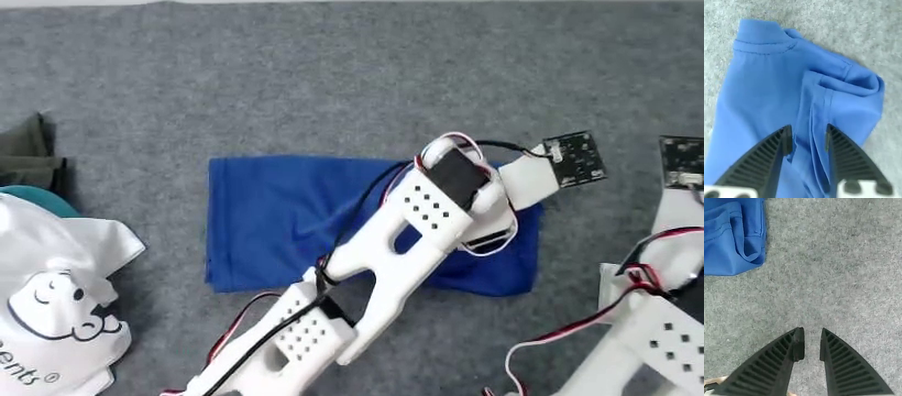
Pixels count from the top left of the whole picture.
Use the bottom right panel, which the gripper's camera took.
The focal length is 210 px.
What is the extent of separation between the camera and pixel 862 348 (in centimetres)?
27.4

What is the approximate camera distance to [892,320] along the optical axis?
0.273 m

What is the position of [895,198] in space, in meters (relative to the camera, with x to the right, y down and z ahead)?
(0.113, -0.120, 0.252)

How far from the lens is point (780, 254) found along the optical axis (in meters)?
0.250

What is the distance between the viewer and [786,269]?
0.828 ft

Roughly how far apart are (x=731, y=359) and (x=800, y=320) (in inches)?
3.74

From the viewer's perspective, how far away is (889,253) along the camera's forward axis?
10.25 inches

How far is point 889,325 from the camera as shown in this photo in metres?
0.273

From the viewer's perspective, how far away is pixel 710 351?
25.7 centimetres

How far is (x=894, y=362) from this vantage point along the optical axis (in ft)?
0.921

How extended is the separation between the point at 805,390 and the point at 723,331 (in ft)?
0.416

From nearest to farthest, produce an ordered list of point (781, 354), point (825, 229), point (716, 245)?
point (781, 354), point (716, 245), point (825, 229)

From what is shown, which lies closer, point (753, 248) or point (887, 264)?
point (753, 248)

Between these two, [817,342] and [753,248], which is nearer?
[753,248]

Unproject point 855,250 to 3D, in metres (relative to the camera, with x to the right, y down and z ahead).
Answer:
(0.064, -0.058, 0.256)

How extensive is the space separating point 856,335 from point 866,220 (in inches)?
5.69

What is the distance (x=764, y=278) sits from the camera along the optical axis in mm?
252

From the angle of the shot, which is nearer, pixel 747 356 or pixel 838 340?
pixel 838 340

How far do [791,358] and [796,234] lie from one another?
0.170 meters

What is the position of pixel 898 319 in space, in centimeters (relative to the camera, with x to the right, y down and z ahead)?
(12.6, 3.0, 27.3)

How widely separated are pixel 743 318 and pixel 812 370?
0.110 m

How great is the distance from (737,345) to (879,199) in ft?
0.802

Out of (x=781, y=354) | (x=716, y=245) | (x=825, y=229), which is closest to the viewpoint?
(x=781, y=354)
